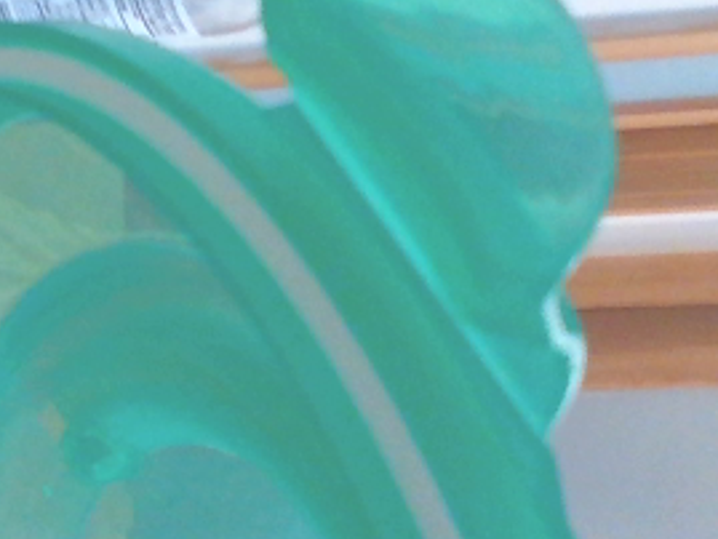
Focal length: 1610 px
Work out how far pixel [689, 436] is from the camera's viewpoint.
(A) 250.0 centimeters
(B) 103.8 centimeters
(C) 388.0 centimeters
(D) 161.1 centimeters
Answer: B
Tell me if pixel [711, 446] is beyond 140 centimeters from the camera.
(A) No
(B) Yes
Answer: A
Pixel [190, 9] or pixel [687, 1]: which one is nearer the camera?
(A) pixel [190, 9]
(B) pixel [687, 1]
Answer: A
How far are pixel [711, 446] and pixel [689, 436] from each other in centimetres?
Answer: 1.4 centimeters.
Estimate the distance that separates pixel [190, 9] and pixel [687, 1].
(A) 15.6 centimeters
(B) 31.9 centimeters
Answer: B
